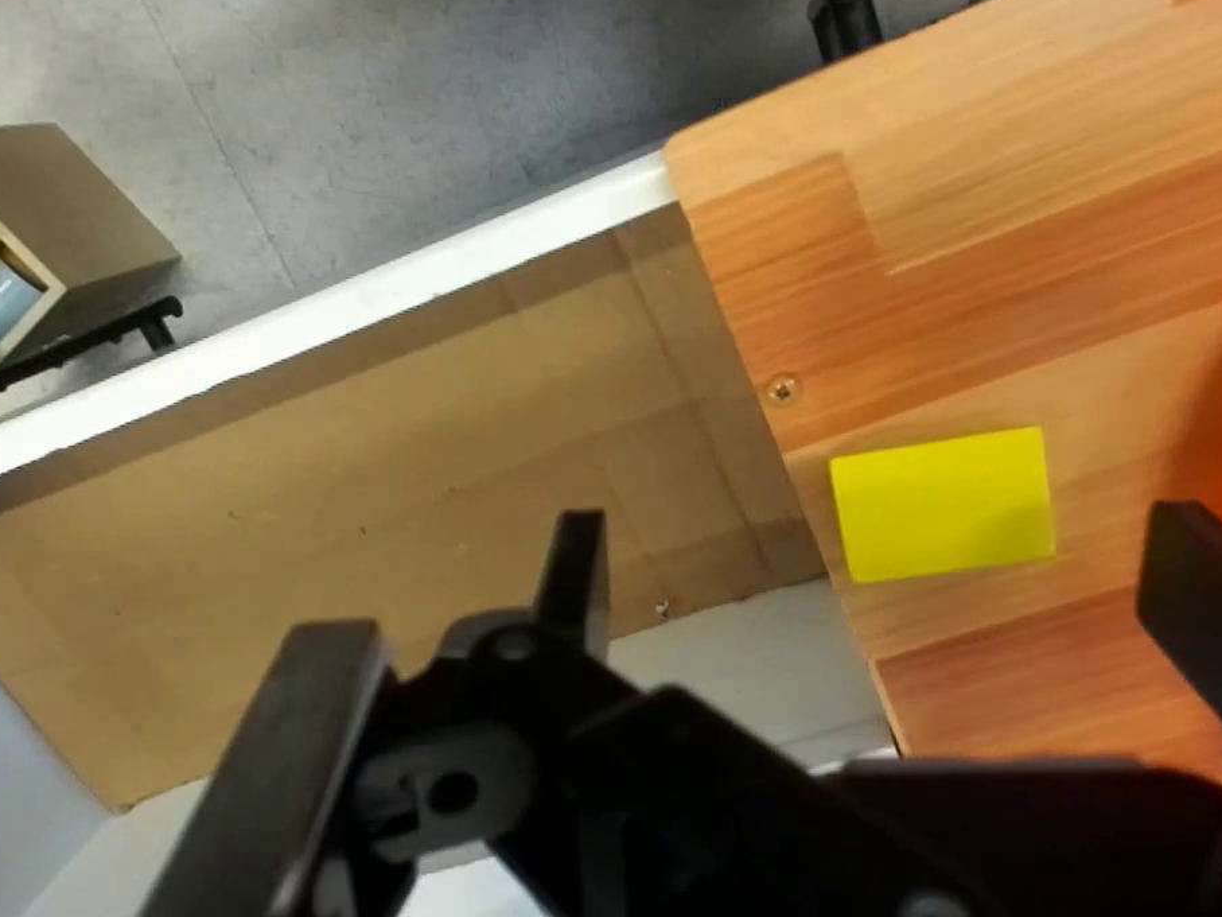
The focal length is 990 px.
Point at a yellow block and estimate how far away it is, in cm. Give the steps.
Position in the image: (942, 502)
Edge pixels: (838, 521), (1048, 491)
Span in the image = sqrt((1048 - 838)^2 + (521 - 491)^2) = 212 px
Actual span ≈ 4.8 cm
Distance = focal length * actual span / span in the image = 990 * 4.8 / 212 = 22.4 cm
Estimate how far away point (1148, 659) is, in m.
0.249
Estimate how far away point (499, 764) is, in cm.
11.4
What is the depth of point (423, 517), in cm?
35.7
